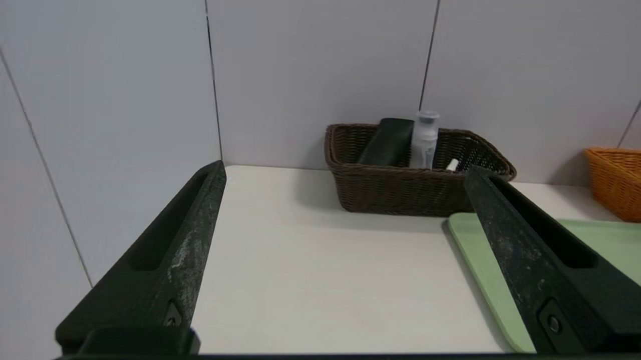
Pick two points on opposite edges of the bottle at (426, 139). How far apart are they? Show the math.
Physical size ~ 3.8 cm
Edges: (412, 138), (436, 141)
Apparent size = sqrt((436 - 412)**2 + (141 - 138)**2) = 24 px
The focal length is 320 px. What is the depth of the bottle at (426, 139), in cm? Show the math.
Distance from the camera = focal length * physical size / apparent size = 320 * 3.8 / 24 = 50.7 cm
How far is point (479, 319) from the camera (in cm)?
36.0
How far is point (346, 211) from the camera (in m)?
0.55
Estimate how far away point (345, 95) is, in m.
0.62
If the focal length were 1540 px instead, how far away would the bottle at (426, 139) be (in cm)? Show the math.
Distance from the camera = focal length * physical size / apparent size = 1540 * 3.8 / 24 = 243.8 cm
